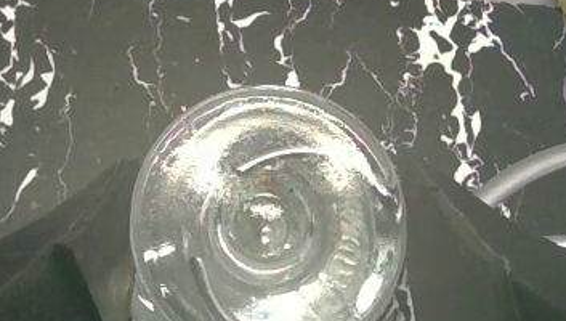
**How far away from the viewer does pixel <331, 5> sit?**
about 16.6 inches

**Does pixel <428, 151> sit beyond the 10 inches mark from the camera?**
yes

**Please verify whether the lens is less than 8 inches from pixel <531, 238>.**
yes

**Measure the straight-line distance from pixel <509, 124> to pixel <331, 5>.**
about 5.2 inches

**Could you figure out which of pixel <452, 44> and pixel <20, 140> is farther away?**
pixel <452, 44>

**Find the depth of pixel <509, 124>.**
about 16.9 inches

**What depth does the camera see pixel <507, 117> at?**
about 17.0 inches

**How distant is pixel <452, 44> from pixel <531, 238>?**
about 13.9 inches

